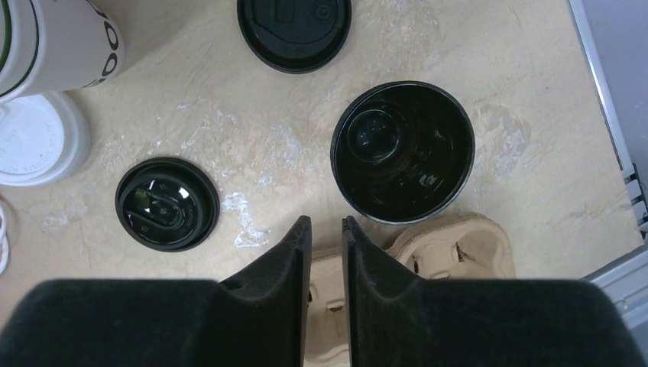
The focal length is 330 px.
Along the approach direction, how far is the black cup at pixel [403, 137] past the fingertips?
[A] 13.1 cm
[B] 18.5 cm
A
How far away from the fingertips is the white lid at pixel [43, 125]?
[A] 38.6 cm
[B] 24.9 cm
B
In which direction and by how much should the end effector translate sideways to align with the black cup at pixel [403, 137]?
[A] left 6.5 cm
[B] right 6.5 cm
B
